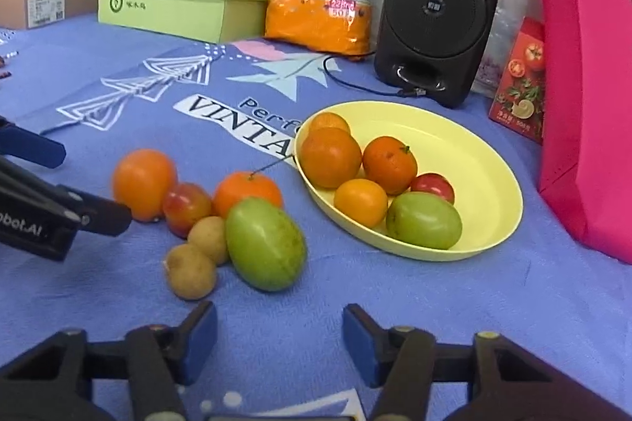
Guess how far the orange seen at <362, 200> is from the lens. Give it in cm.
22.9 cm

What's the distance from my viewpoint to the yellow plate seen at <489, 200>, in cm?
27.9 cm

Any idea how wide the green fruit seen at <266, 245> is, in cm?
4.6 cm

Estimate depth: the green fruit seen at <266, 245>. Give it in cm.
18.0 cm

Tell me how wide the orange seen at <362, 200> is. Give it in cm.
3.4 cm

